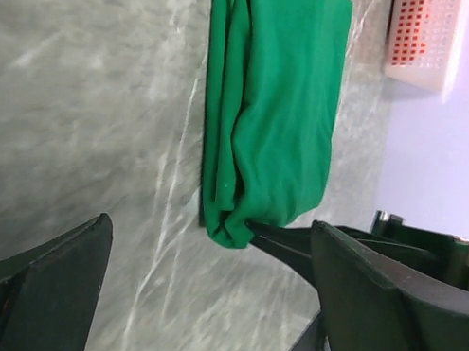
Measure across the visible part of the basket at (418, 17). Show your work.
Physical span ≈ 11.0 cm
Edges: (392, 13), (465, 25)
Span in the image = √((465 - 392)² + (25 - 13)²) = 74 px
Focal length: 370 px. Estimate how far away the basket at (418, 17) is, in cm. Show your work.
Distance from the camera = focal length · physical span / span in the image = 370 · 11.0 / 74 = 55.0 cm
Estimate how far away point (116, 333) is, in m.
0.200
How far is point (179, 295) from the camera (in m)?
0.246
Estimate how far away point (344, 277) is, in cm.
10.8
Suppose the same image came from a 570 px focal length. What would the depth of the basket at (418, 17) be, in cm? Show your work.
Distance from the camera = focal length · physical span / span in the image = 570 · 11.0 / 74 = 84.7 cm
